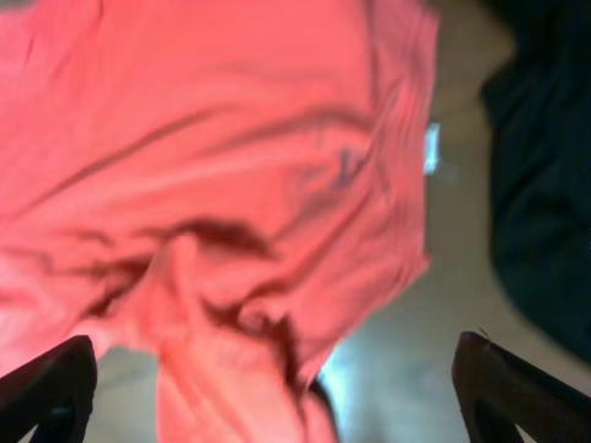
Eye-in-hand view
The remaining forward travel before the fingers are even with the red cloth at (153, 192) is 0.276 m.
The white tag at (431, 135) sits 0.280 m from the gripper's fingertips.
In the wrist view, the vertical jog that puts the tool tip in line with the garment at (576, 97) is 0.034 m up.
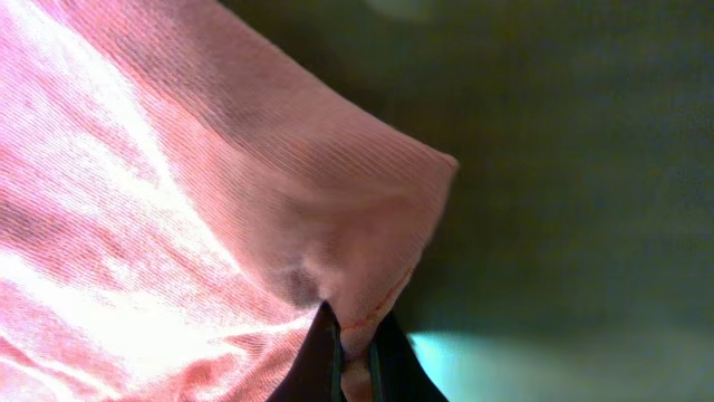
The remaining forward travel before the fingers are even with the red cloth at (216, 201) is 0.009 m.
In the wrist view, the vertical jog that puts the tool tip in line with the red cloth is 0.033 m up.
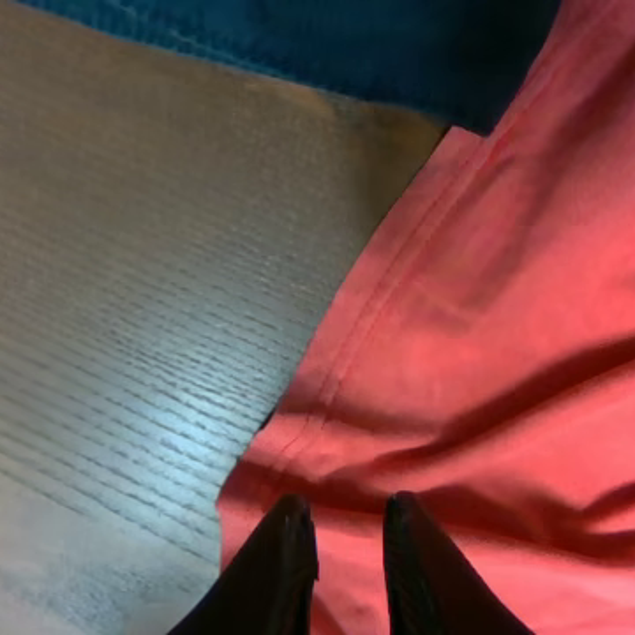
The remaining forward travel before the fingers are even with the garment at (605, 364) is 0.122 m.
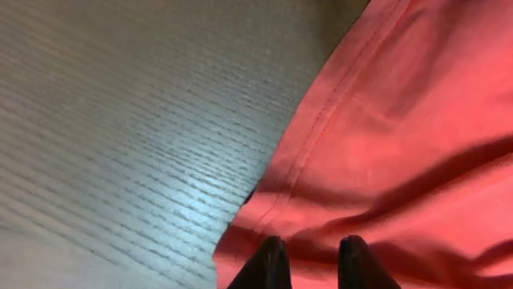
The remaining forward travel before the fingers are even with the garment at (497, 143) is 0.124 m.
